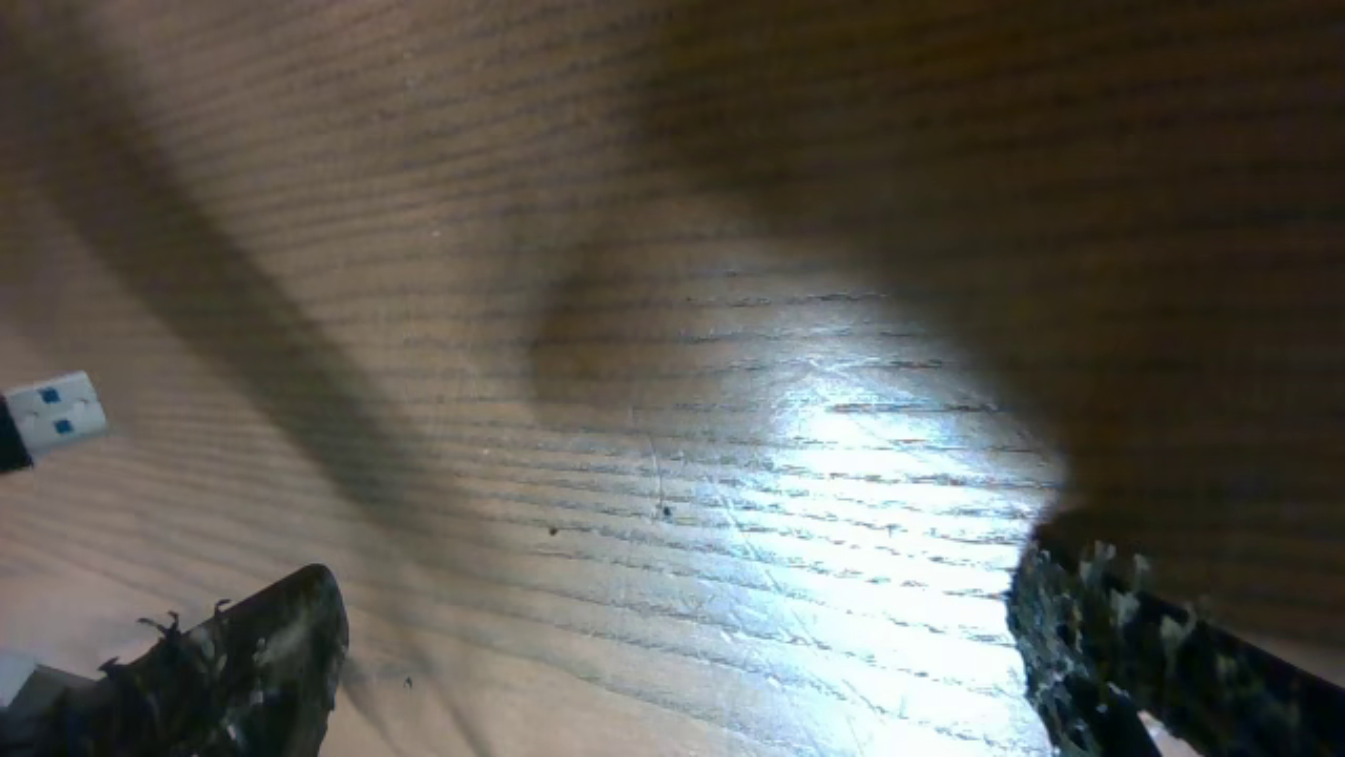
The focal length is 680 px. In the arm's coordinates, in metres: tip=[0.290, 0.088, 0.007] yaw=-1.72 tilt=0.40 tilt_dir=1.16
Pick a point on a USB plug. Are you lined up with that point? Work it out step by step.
USB plug: at (53, 417)
Going straight down, the gripper lands at: (717, 543)
Gap right in the image ≈ -0.136 m
Gap up in the image ≈ 0.011 m
Image right, in the arm's axes = (cos(yaw), sin(yaw)) = (cos(-1.72), sin(-1.72)) = (-0.149, -0.989)
Image up, in the arm's axes = (-sin(yaw), cos(yaw)) = (0.989, -0.149)
Move = gap right × image right + gap up × image up = -0.136 × (-0.149, -0.989) + 0.011 × (0.989, -0.149) = (0.031, 0.133) m
Goal = tip + move = (0.290, 0.088) + (0.031, 0.133) = (0.321, 0.221) m
Distance to move = √(0.031² + 0.133²) = 0.137 m
Lined up (within 0.02 m)? 0.137 ≥ 0.02, so no
